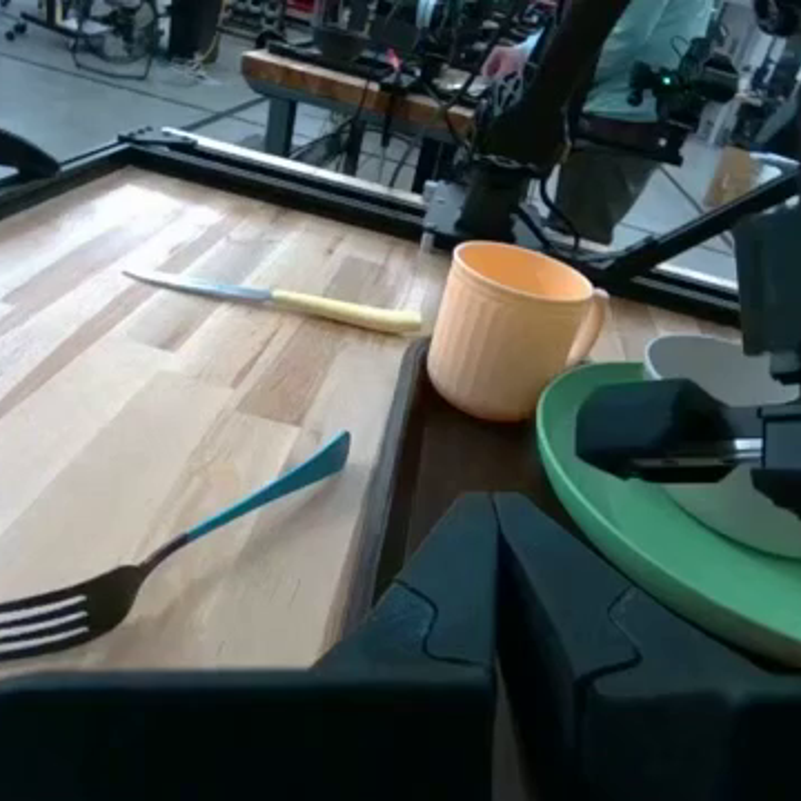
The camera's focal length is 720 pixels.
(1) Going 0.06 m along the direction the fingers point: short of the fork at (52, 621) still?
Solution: Yes
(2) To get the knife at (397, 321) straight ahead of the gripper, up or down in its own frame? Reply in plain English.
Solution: In the end effector's frame, the vertical direction toward the knife at (397, 321) is down.
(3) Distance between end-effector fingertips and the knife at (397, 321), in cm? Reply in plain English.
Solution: Straight-line range from the fingertips to the knife at (397, 321): 42.8 cm.
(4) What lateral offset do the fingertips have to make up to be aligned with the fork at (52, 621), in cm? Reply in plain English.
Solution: To line the gripper up with the fork at (52, 621), it needs to move 14.6 cm to the left.
